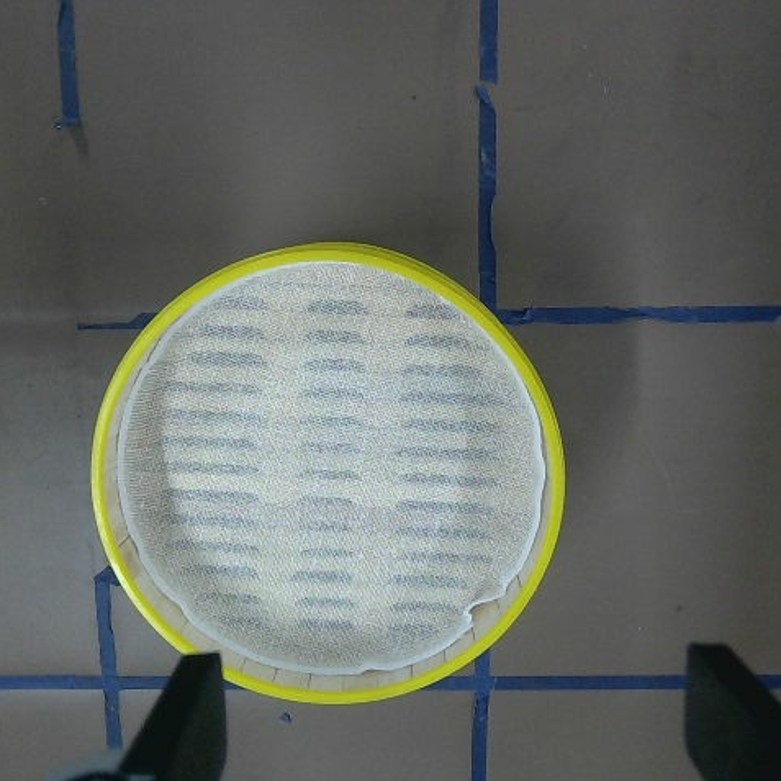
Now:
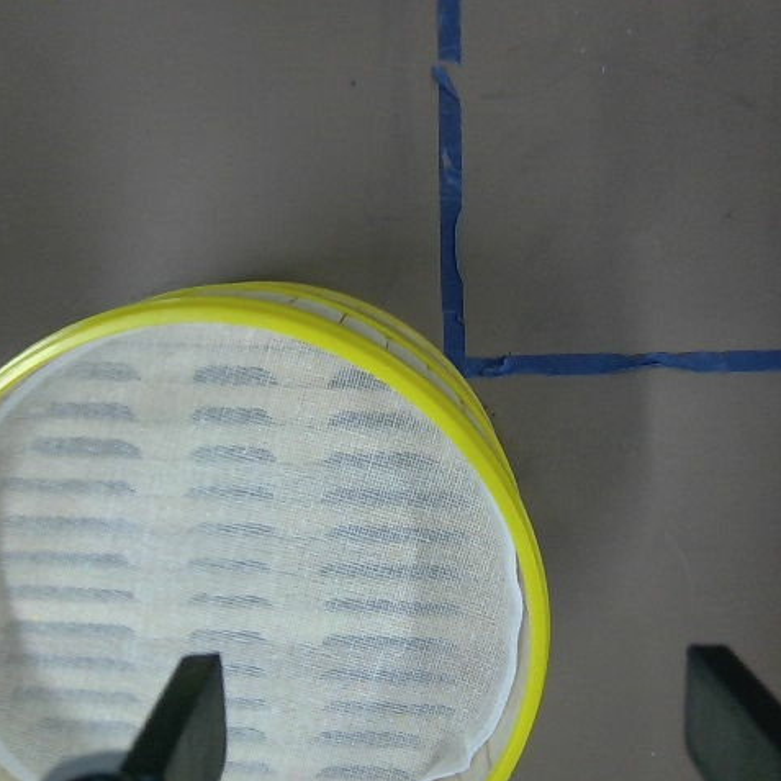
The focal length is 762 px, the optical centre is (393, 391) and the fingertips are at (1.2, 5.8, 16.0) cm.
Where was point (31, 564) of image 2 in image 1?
[184, 445]
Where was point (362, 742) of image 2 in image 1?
[424, 583]
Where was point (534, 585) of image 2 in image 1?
[554, 459]
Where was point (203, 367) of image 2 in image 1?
[315, 300]
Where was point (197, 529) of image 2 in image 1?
[307, 420]
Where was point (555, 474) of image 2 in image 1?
[566, 401]
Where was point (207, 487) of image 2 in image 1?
[316, 388]
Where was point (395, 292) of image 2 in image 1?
[443, 257]
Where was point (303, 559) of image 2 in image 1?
[385, 443]
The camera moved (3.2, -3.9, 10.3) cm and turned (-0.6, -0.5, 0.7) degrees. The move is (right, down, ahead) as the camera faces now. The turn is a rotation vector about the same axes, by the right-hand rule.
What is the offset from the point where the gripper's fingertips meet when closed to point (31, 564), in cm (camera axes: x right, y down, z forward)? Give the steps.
Match in image 1: (184, 445)
Lens distortion: small
Corrected for the turn = (184, 445) rotated by (0.6, 0.5, -0.7) degrees = (192, 439)
Parallax in x = 192 - 31 = 161 px
Pixels from centre = 192 - 393 = -201 px
Depth = (focal length * move right - pixels from centre * move ahead) / parallax = (762 * 3.2 - (-201) * 10.3) / 161 = (2438.4 - (-2070.3)) / 161 = 4508.7 / 161 = 28.0 cm
Right of the camera = (x - centre x) * depth / focal length = (31 - 393) * 28.0 / 762 = -13.3 cm
Down from the camera = (y - centre y) * depth / focal length = (564 - 391) * 28.0 / 762 = 6.4 cm
Offset = (right, down, depth) - fingertips = (-13.3, 6.4, 28.0) - (1.2, 5.8, 16.0) = (-14.5, 0.6, 12.0) cm
Between the fingers? no
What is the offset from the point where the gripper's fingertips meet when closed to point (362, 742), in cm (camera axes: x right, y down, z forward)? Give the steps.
Match in image 1: (424, 583)
Lens distortion: small
Corrected for the turn = (424, 583) rotated by (0.6, 0.5, -0.7) degrees = (433, 574)
Parallax in y = 574 - 742 = -168 px
Pixels from centre = 574 - 391 = 183 px
Depth = (focal length * move down - pixels from centre * move ahead) / parallax = (762 * (-3.9) - 183 * 10.3) / (-168) = (-2971.8 - 1884.9) / (-168) = -4856.7 / (-168) = 28.9 cm
Right of the camera = (x - centre x) * depth / focal length = (362 - 393) * 28.9 / 762 = -1.2 cm
Down from the camera = (y - centre y) * depth / focal length = (742 - 391) * 28.9 / 762 = 13.3 cm
Offset = (right, down, depth) - fingertips = (-1.2, 13.3, 28.9) - (1.2, 5.8, 16.0) = (-2.4, 7.5, 12.9) cm
Between the fingers? no
